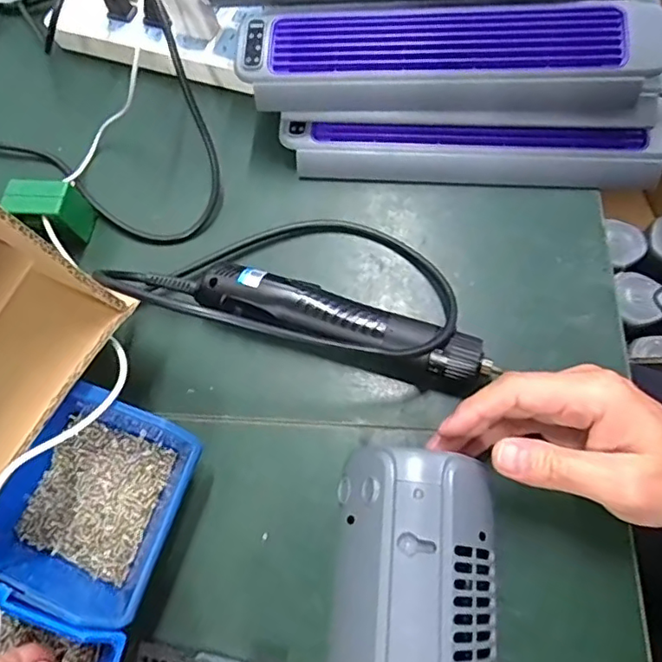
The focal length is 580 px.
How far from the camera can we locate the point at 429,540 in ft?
0.98

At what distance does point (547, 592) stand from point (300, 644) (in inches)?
5.75

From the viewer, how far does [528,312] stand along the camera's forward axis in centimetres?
42.2

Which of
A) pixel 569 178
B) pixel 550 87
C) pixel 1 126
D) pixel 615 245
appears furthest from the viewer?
pixel 615 245

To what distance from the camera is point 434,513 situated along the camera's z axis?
0.30 meters

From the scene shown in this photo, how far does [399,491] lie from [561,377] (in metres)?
0.11

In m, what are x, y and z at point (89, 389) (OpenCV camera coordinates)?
(-0.151, 0.035, 0.366)

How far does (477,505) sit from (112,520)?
229 mm

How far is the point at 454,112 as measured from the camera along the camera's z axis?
0.43 metres

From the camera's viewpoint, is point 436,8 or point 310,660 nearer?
point 310,660

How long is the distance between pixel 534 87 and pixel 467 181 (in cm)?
8.5

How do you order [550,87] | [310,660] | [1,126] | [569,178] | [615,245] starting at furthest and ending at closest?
[615,245] → [1,126] → [569,178] → [550,87] → [310,660]

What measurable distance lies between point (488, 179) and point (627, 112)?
10.6 cm

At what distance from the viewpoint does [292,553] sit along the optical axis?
381 millimetres

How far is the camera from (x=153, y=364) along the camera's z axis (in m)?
0.43

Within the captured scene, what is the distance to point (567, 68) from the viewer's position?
391mm

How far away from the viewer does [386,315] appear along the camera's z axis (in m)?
0.40

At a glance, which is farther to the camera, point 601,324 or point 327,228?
point 327,228

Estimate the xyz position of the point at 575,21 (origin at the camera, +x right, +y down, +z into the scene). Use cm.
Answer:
(17.4, -22.0, 39.5)

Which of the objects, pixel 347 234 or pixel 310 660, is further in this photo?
pixel 347 234

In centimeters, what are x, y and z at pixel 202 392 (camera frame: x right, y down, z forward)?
(-9.2, 4.1, 42.1)

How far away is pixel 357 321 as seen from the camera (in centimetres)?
39.8

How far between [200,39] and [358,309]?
296mm
